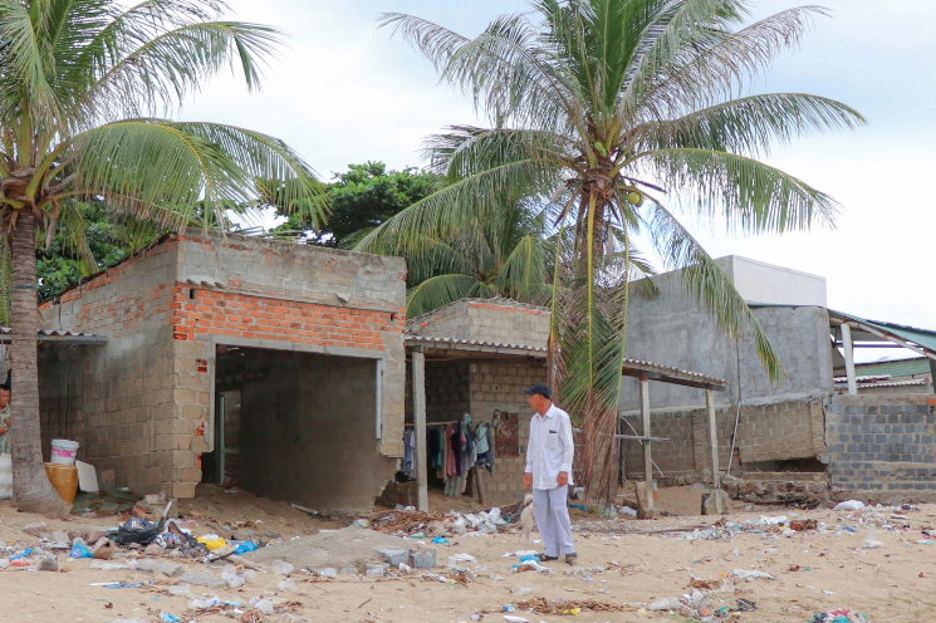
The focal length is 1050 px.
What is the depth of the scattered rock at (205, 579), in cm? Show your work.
Endpoints: (179, 576), (226, 584)
Actual size ≈ 31.4 cm
Apparent size = √((226 - 179)² + (584 - 576)²) = 48 px
Depth = focal length × actual size / apparent size = 1050 × 31.4 / 48 = 686.9 cm
